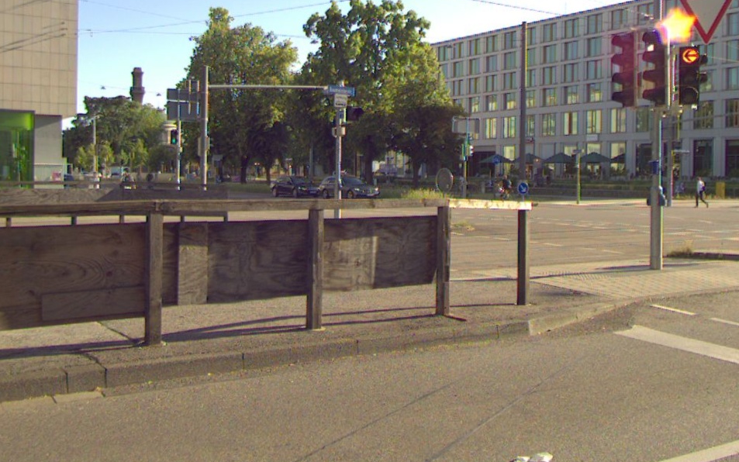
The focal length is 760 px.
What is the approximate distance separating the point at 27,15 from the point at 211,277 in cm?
3549

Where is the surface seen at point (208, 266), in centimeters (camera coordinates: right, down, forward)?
(-129, 27, 600)

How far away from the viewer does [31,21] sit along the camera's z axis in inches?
1424

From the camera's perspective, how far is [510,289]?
28.3ft

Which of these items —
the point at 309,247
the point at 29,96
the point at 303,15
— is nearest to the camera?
the point at 309,247

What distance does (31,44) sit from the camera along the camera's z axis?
36265 mm

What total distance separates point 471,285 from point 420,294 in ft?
3.34

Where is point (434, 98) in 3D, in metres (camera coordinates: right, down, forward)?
(4.84, -9.61, 57.38)

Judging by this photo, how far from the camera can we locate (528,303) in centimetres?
793

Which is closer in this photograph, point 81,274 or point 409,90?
point 81,274

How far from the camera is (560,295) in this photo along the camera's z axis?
8.60 m

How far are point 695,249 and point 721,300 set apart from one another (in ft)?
17.2

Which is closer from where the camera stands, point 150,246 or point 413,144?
point 150,246

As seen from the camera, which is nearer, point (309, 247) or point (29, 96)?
point (309, 247)

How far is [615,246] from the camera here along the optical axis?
15.4m

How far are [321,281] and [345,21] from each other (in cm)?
6353

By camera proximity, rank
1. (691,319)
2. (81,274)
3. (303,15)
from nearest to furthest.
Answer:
(81,274)
(691,319)
(303,15)

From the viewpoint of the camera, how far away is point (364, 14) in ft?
214

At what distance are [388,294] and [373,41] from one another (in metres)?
60.6

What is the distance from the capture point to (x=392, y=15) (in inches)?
2563

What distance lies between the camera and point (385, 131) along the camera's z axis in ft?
202

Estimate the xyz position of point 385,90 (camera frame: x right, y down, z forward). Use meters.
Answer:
(1.26, -10.80, 60.45)

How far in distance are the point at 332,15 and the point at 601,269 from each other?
2261 inches
